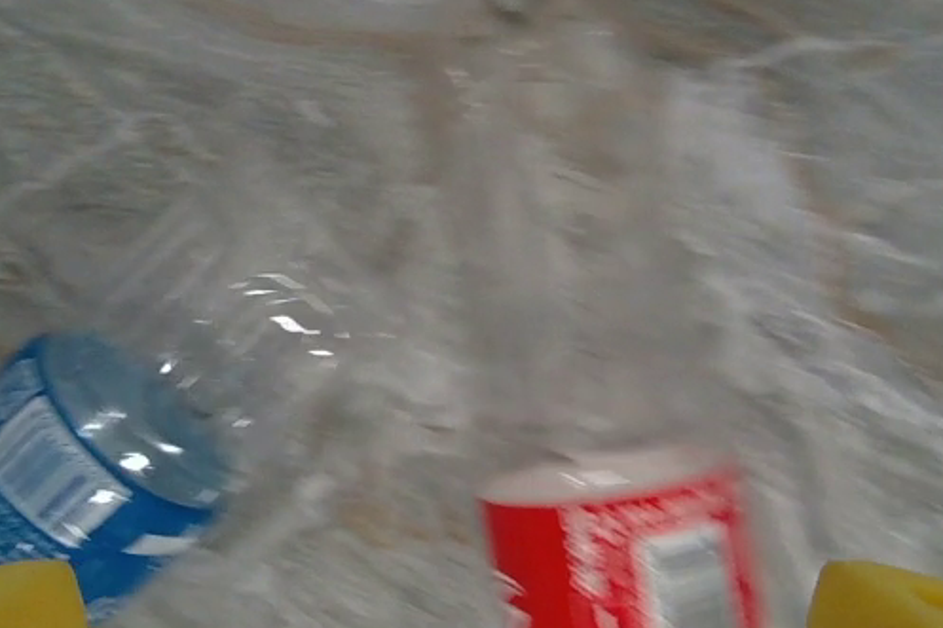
> To have a horizontal scan of the image reach the white label seen at x=35, y=460 only after the red label seen at x=628, y=592, should it begin at the left or right edge?
right
> Which image direction, right or left, takes a centred tool away from the white label seen at x=35, y=460?
right
